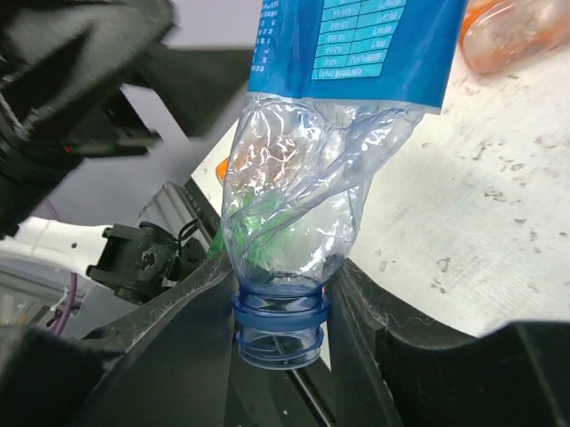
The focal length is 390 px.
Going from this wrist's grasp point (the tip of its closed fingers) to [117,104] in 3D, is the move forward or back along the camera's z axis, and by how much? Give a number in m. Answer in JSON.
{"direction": "forward", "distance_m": 0.094}

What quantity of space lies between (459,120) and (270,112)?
1.181ft

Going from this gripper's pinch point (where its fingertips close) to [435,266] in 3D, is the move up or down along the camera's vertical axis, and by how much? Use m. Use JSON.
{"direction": "down", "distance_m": 0.031}

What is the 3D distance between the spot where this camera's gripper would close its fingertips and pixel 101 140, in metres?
0.128

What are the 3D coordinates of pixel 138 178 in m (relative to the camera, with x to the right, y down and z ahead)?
(-0.269, -0.065, 0.713)

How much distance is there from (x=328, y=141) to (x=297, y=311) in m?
0.049

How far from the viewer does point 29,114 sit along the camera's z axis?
16.3cm

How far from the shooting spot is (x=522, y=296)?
11.81 inches

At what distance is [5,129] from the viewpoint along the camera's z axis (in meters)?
0.165

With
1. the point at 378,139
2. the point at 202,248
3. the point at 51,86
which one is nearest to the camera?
the point at 378,139

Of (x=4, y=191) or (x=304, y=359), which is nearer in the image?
(x=304, y=359)

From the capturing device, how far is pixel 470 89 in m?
0.421

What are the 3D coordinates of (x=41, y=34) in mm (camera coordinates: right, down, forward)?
(-102, -75, 161)

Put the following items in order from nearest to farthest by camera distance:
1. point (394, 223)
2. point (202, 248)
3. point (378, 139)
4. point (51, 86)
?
point (378, 139), point (51, 86), point (394, 223), point (202, 248)

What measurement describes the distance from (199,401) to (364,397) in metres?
0.035

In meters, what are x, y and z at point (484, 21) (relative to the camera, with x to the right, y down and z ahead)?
(0.191, -0.183, 0.362)

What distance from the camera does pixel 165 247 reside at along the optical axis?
0.448 meters

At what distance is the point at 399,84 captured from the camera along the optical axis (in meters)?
0.094

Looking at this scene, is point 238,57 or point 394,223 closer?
point 238,57

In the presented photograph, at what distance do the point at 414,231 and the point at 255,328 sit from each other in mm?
306

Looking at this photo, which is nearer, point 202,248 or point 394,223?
point 394,223

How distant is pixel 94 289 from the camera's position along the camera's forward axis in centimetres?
67.5

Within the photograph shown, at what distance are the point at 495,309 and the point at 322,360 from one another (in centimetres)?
16.5

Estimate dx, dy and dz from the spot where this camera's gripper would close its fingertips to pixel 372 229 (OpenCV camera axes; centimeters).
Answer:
(9.6, 0.0, 26.5)

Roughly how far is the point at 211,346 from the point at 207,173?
60.4 centimetres

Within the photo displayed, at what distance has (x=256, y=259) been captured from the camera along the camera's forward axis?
0.363 ft

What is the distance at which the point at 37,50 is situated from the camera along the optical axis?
6.37 inches
